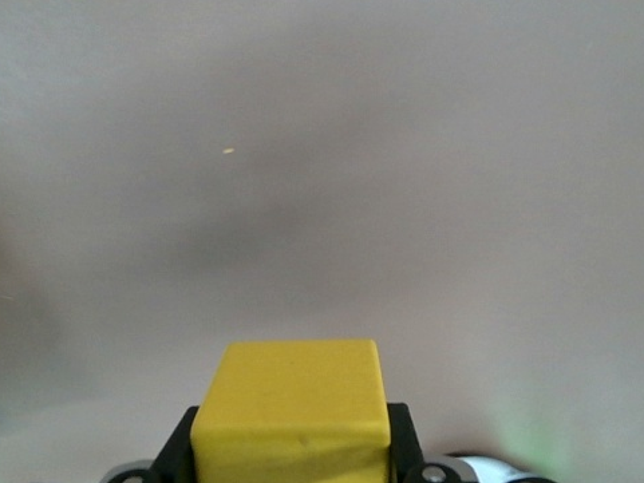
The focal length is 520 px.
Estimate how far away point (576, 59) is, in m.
0.41
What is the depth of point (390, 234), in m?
0.50
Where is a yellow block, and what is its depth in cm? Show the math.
Location: (291, 432)
Opposite edges: (194, 449), (387, 449)
Apparent size = 387 − 194 = 193 px
Real size ≈ 4.7 cm
Distance = focal length × real size / apparent size = 520 × 4.7 / 193 = 12.7 cm
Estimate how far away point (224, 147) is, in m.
0.47
